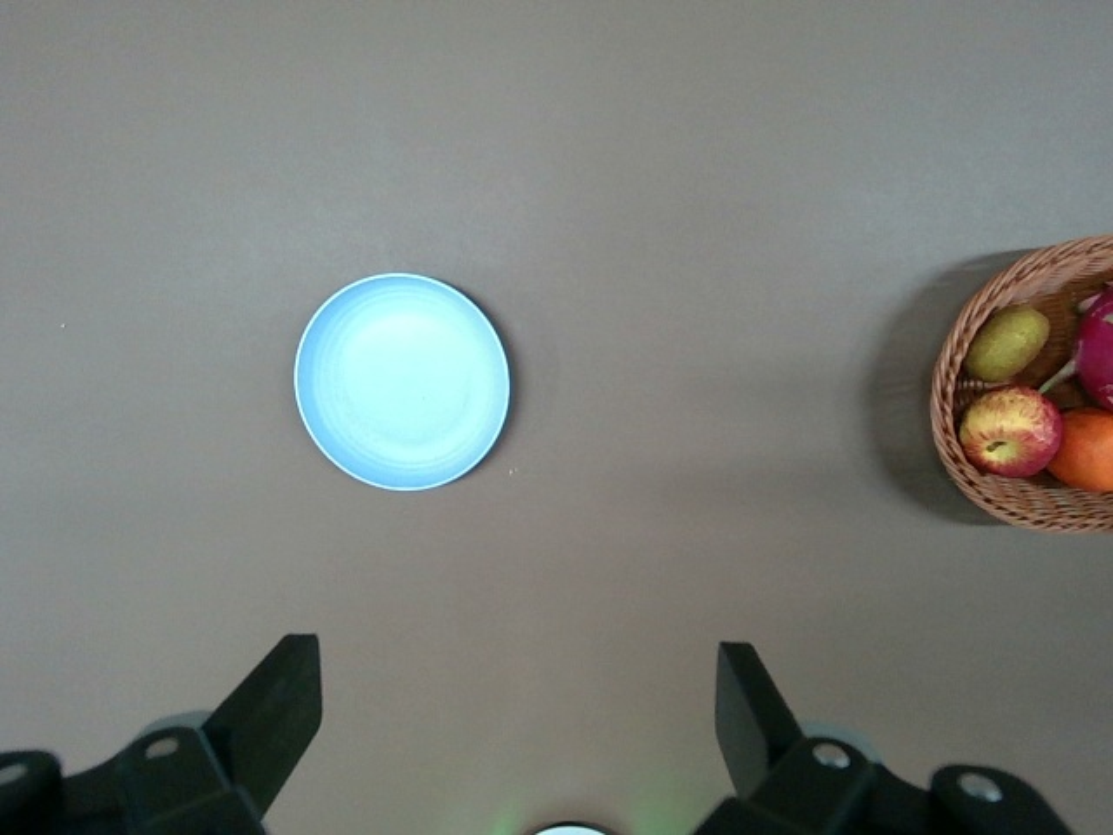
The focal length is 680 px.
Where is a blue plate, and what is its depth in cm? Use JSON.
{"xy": [400, 369], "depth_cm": 63.3}
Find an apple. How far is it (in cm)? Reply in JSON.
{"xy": [1011, 430], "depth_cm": 53.9}
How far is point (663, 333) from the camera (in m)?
0.62
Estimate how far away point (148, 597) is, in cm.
69.3
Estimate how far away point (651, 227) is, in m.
0.60
